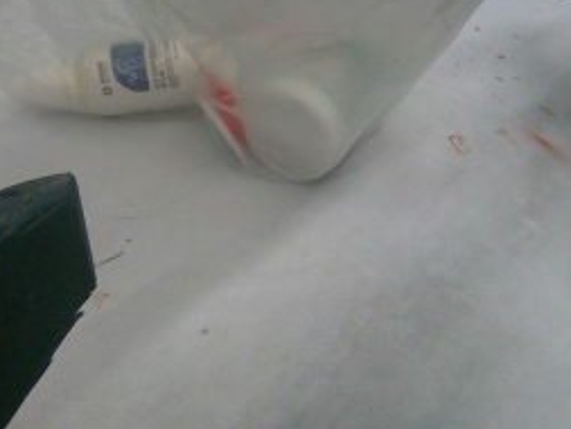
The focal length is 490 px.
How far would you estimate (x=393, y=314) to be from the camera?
16.3cm

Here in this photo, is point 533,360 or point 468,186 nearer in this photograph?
point 533,360

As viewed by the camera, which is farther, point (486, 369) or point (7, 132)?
point (7, 132)

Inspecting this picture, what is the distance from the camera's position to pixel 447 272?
17.7cm

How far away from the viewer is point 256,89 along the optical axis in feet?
0.608

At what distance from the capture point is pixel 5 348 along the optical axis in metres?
0.065

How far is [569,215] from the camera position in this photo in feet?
0.657

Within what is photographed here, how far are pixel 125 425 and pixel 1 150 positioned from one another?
138 mm

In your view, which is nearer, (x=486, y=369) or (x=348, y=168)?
(x=486, y=369)

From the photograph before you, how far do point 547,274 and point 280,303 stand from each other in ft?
0.331

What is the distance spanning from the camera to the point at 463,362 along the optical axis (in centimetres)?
15.2

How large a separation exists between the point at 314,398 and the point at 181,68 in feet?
0.486

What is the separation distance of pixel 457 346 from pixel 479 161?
0.334ft

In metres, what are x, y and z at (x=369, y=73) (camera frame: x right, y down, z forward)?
(0.033, -0.055, 0.191)

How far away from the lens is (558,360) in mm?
154

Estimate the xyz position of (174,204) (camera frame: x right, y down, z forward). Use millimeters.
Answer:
(-43, -4, 195)

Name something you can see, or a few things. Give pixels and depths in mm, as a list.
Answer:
- white bottle [118, 73]: 214 mm

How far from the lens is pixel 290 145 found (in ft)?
0.640
